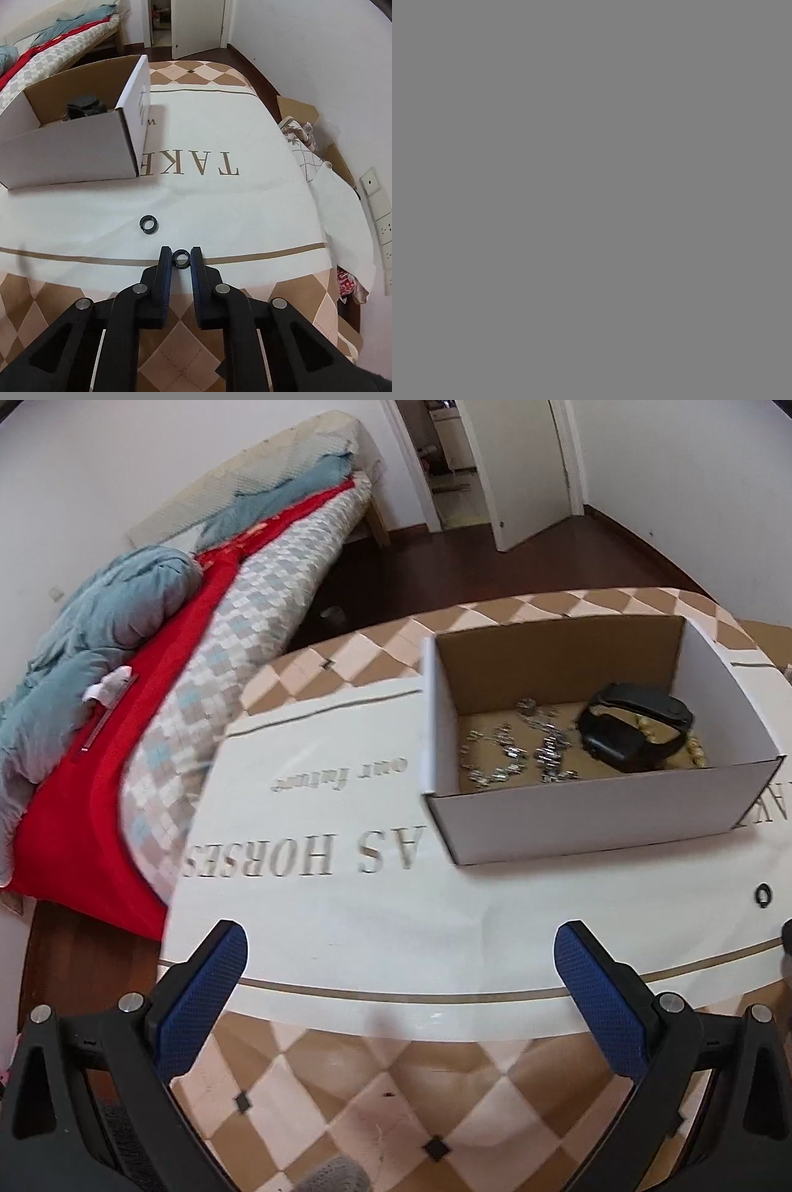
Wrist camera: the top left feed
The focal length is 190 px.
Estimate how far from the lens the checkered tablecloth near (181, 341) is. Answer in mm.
That's 97 mm.

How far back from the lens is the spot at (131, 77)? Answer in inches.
The camera is 4.6 in from the spot at (131, 77).

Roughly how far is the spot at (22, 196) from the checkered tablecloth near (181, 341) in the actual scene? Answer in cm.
20.9 cm or so.

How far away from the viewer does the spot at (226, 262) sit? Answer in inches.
Maybe 5.0 in.

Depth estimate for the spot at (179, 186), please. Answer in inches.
6.1 in.

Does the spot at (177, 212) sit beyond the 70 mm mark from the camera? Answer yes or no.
Yes

